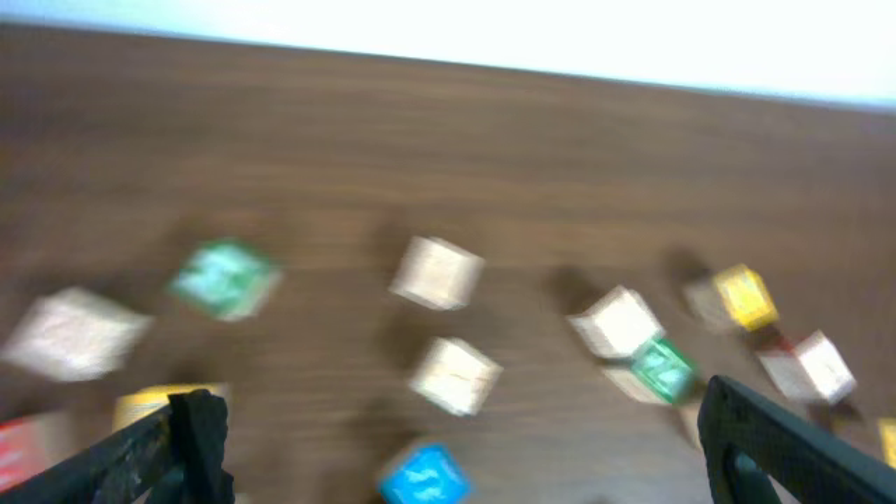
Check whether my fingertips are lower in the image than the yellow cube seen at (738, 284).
Yes.

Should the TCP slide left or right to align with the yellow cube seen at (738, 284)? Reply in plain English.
I'd say right.

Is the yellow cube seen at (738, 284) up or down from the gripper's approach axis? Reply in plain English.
Move the gripper down.

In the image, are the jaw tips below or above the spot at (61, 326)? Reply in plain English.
The jaw tips appear below the spot at (61, 326) in the image.

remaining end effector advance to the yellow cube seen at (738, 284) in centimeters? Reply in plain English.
Approximately 19.5 cm.

